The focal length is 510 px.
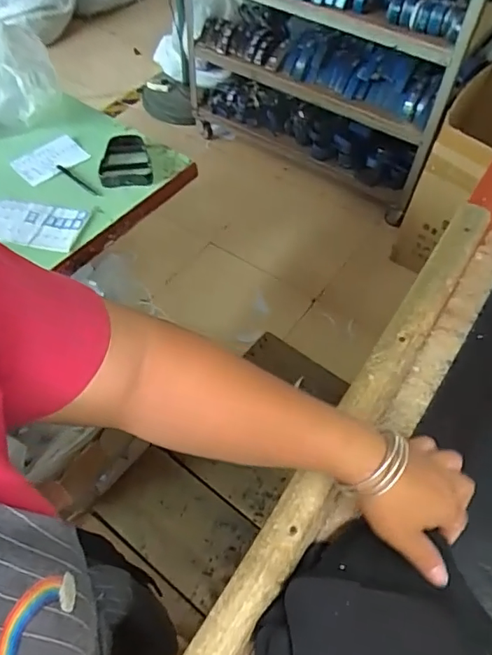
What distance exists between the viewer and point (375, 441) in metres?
0.40

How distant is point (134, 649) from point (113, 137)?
0.98 metres

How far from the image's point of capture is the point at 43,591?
0.779 feet

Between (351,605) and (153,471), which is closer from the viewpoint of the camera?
(351,605)

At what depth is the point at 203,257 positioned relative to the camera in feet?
6.24

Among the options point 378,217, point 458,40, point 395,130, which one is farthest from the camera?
point 378,217

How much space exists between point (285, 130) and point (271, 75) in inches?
11.05

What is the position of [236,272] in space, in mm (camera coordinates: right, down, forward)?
(-37, -207, 1937)

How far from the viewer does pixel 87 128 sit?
1.14m

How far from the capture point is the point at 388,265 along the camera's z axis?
202.0 cm

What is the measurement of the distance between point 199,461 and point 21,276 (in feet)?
3.94

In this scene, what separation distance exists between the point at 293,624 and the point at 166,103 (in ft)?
7.11

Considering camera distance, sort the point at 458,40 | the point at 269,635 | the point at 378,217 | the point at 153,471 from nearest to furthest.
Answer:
the point at 269,635 → the point at 153,471 → the point at 458,40 → the point at 378,217

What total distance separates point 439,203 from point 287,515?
156.2cm

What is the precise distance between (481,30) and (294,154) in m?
0.83

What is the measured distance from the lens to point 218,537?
128.6cm

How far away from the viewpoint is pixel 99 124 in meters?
1.15

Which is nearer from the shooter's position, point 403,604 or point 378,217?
point 403,604

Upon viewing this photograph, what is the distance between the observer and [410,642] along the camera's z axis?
39.3 centimetres

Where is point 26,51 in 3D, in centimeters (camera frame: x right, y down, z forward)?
(-49.6, -62.4, 115.9)

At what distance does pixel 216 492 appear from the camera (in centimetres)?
136.3

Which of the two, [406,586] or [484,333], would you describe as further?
[484,333]

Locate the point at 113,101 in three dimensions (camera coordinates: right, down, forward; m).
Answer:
(-0.595, -1.011, 2.292)
